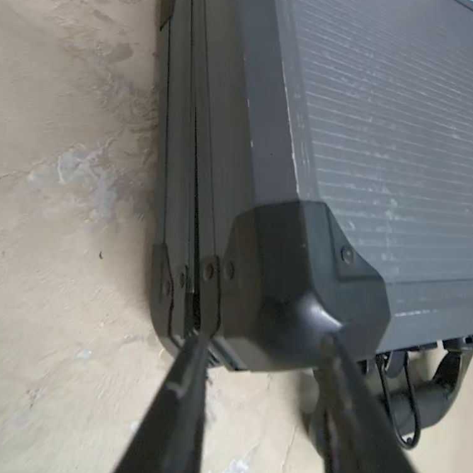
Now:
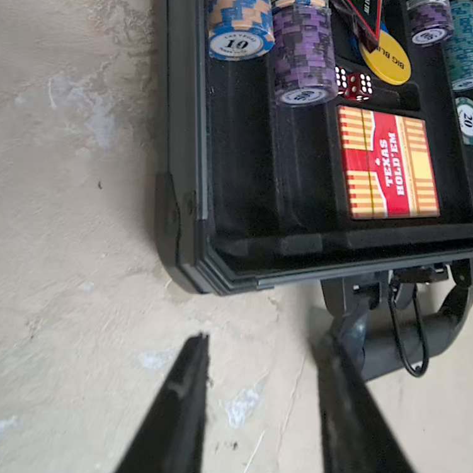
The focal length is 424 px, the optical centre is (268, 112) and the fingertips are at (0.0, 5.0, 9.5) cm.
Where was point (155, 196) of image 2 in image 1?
[151, 266]
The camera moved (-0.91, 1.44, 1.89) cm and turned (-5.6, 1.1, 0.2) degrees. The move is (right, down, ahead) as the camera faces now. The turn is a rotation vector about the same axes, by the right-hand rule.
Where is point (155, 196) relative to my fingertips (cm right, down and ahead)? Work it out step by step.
Match in image 1: (151, 266)
Lens distortion: small, but non-square pixels can throw off triangulation
Depth ≈ 19.8 cm
Right of the camera ≈ -5.3 cm
Down from the camera ≈ 3.7 cm
Offset = (right, down, depth) − fingertips = (-5.3, 3.7, 19.8) − (0.0, 5.0, 9.5) = (-5.3, -1.3, 10.3) cm
Between the fingers? no
